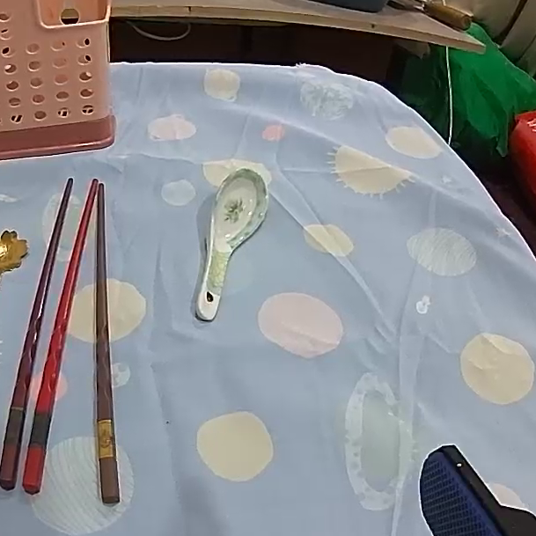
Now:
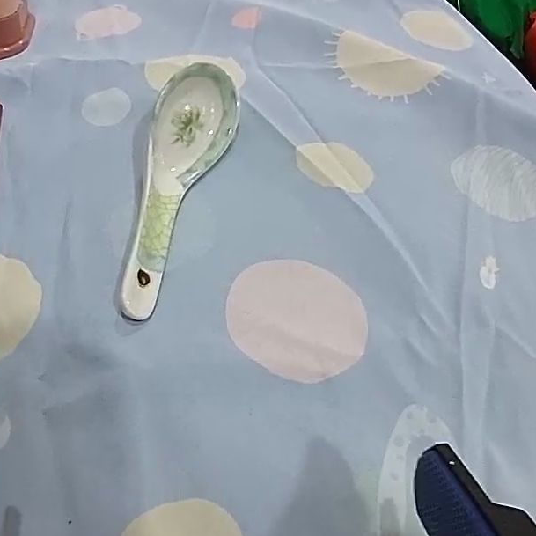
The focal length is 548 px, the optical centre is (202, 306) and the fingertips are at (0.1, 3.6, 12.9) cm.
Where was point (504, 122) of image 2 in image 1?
[450, 212]
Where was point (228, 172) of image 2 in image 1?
[260, 240]
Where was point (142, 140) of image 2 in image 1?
[204, 216]
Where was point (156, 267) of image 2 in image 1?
[217, 291]
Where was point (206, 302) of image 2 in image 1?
[248, 312]
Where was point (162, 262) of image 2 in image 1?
[220, 290]
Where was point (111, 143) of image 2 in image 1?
[183, 216]
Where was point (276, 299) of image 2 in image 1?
[289, 313]
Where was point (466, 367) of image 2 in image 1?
[402, 356]
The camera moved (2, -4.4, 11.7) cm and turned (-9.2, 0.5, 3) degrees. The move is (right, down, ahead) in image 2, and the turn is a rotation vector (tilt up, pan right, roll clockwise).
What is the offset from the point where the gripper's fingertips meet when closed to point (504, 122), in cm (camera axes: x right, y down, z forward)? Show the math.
In image 1: (450, 212)
Lens distortion: too large to triangulate
Estimated depth ~ 23.2 cm
Right of the camera ~ 15.1 cm
Down from the camera ~ -9.2 cm
Offset = (right, down, depth) - fingertips = (15.1, -9.2, 23.2) - (0.1, 3.6, 12.9) = (15.0, -12.8, 10.3) cm
Is that point where the fingertips would close? no
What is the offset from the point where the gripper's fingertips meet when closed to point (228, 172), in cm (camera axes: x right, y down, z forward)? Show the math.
In image 1: (260, 240)
Lens distortion: too large to triangulate
Estimated depth ~ 21.7 cm
Right of the camera ~ 1.0 cm
Down from the camera ~ -5.5 cm
Offset = (right, down, depth) - fingertips = (1.0, -5.5, 21.7) - (0.1, 3.6, 12.9) = (0.9, -9.1, 8.8) cm
Is that point where the fingertips would close? no
